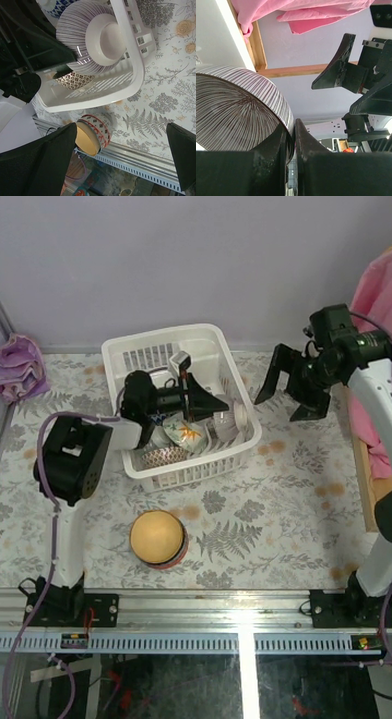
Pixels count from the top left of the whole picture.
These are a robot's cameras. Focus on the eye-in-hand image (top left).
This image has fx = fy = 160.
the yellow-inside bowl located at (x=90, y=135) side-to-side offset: 9cm left
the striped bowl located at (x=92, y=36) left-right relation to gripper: left
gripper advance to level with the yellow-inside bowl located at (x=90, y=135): 12cm
